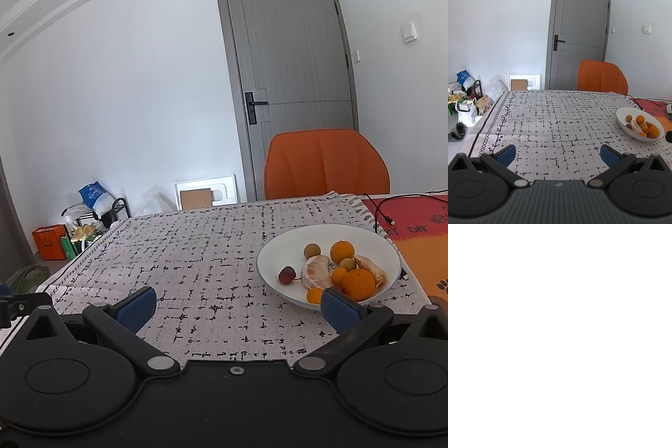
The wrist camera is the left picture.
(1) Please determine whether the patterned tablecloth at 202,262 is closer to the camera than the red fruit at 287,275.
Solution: No
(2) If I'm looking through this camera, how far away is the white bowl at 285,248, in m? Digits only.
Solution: 0.401
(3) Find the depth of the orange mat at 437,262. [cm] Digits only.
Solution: 31.6
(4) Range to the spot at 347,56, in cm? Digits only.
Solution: 139.2
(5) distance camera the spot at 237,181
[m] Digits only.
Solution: 1.901
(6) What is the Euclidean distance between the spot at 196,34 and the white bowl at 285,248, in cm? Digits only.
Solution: 179.7
